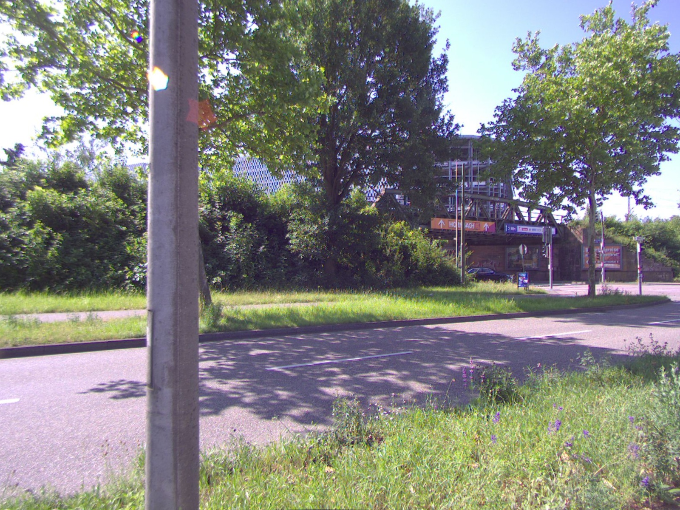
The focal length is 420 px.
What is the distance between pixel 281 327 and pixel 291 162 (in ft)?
15.2

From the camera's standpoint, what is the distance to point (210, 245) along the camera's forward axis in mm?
23332

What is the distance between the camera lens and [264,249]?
937 inches

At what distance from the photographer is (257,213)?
84.9 feet

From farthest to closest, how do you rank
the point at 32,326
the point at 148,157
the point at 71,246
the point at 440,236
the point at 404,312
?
the point at 440,236 > the point at 71,246 > the point at 404,312 > the point at 32,326 > the point at 148,157

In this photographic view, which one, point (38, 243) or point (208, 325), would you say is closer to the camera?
point (208, 325)

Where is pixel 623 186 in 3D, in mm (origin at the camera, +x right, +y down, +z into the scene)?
(14795, -3429, 22480)

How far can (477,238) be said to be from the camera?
5637cm

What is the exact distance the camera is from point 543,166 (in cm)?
2319

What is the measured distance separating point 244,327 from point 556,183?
19158mm

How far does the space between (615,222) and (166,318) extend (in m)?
56.7

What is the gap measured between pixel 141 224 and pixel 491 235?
57.5 metres

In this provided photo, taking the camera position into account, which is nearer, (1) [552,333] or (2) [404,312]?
(1) [552,333]

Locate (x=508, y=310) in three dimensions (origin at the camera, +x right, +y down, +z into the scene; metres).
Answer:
(5.58, 1.79, 14.13)

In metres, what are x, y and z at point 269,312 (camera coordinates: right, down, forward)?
(-1.91, 1.49, 11.23)

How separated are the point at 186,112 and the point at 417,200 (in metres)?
21.2

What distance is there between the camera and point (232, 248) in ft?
73.7

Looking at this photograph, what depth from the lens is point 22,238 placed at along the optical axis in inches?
675

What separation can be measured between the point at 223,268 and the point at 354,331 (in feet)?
45.1

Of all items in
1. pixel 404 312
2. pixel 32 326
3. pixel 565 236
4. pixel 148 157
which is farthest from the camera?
pixel 565 236

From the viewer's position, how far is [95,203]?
20876mm

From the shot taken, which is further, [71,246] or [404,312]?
[71,246]

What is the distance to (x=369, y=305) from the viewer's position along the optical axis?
13.1 m
